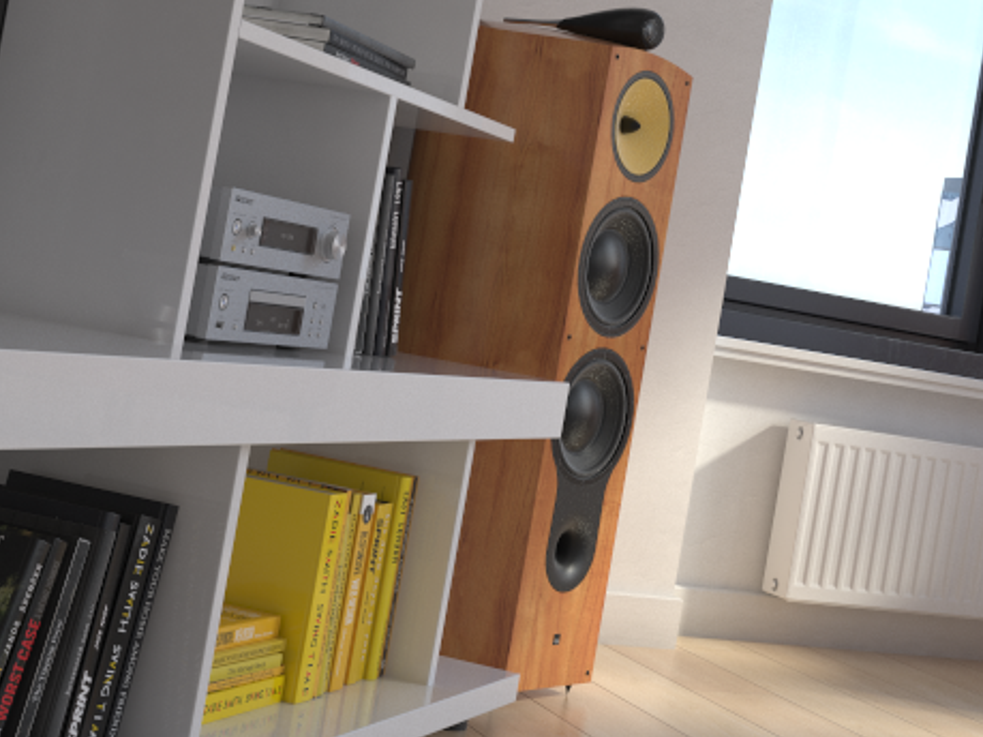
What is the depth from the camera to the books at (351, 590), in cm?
243.4
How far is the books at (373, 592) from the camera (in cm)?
254.0
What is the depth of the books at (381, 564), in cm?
256.8
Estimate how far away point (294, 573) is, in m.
2.37
